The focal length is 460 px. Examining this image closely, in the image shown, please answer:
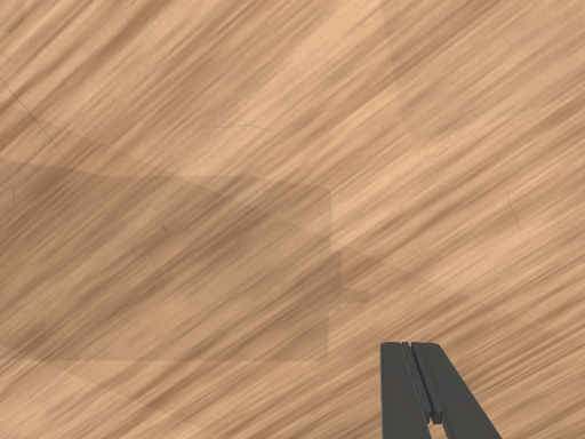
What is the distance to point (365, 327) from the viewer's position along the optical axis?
0.15 meters

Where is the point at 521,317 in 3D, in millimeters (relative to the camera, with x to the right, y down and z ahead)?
(75, 32, 152)

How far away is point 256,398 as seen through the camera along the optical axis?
164 mm

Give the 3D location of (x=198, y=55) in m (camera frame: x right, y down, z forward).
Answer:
(-0.025, -0.044, 0.124)

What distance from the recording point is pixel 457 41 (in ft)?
0.40

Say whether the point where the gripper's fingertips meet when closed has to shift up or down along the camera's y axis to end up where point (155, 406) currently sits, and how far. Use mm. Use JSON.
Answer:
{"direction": "down", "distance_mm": 31}

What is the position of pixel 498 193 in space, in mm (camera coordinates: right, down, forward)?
(61, -8, 138)

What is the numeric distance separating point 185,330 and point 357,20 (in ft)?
0.36

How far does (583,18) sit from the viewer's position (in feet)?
0.40

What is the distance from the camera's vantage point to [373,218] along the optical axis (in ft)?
0.46

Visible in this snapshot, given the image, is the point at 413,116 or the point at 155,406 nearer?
the point at 413,116

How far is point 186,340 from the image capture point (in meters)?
0.16

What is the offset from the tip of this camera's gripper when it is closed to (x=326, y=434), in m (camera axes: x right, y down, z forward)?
(-0.020, 0.044, 0.042)

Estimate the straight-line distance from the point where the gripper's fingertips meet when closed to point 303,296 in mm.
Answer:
38

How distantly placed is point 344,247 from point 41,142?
94mm

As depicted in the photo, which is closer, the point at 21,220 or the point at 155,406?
the point at 21,220

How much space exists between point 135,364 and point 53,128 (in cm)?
8.2

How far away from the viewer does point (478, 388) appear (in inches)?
6.39

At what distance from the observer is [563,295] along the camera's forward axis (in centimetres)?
15.0

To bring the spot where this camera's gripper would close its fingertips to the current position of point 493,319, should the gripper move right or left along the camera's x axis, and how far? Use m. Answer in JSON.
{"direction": "right", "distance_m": 0.034}

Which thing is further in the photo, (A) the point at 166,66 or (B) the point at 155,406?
(B) the point at 155,406

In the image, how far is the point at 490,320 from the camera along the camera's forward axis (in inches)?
6.02

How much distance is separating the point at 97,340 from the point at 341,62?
0.12 metres
